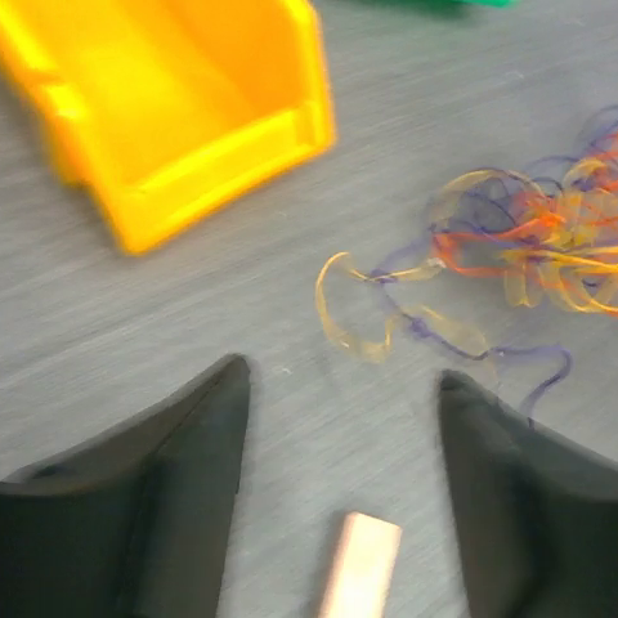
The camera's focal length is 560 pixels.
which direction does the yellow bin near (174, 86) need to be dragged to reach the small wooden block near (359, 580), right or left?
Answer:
right
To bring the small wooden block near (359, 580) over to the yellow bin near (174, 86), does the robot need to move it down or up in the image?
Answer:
up
